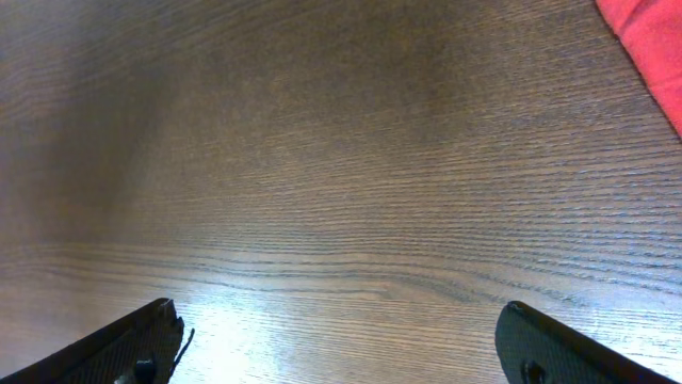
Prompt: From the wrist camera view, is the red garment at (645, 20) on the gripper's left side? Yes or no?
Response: No.

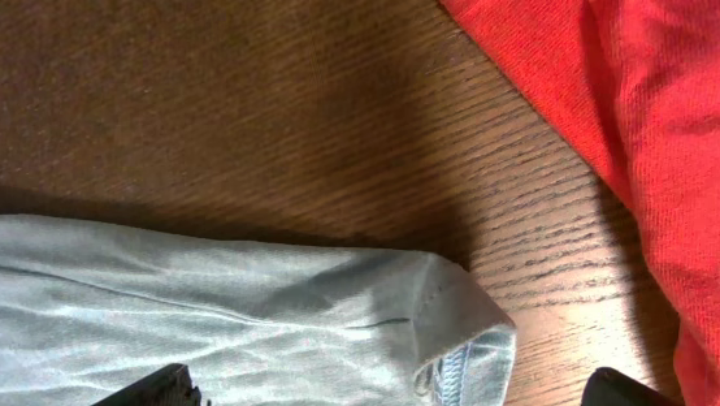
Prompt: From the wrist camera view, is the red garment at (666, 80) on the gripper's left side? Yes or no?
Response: No.

